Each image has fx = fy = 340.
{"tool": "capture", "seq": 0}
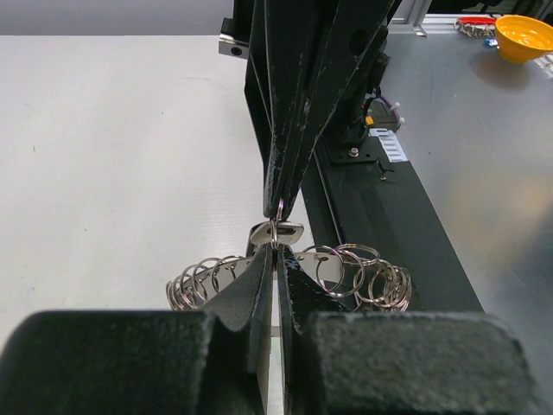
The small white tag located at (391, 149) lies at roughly 50.2 cm from the camera.
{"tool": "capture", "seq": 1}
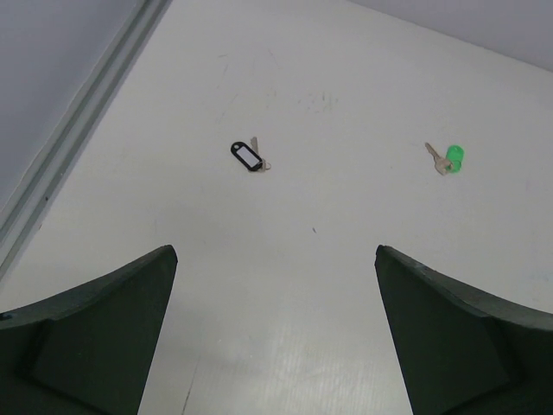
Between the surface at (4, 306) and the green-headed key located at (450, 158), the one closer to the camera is the surface at (4, 306).
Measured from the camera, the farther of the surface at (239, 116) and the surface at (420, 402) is the surface at (239, 116).
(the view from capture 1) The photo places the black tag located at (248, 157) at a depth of 42.6 cm.
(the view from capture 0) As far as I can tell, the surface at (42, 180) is 41.7 cm from the camera.
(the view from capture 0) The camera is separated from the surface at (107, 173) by 43.2 cm.
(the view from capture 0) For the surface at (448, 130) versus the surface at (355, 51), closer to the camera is the surface at (355, 51).
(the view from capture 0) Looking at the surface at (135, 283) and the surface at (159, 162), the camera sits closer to the surface at (135, 283).
